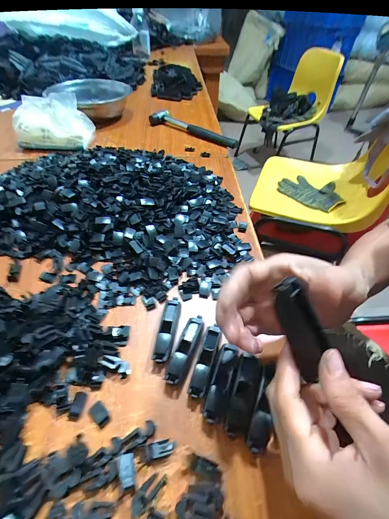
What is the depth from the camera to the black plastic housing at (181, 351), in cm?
25.0
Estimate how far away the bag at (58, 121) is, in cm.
50.9
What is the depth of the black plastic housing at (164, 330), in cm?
26.2
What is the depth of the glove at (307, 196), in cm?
81.8
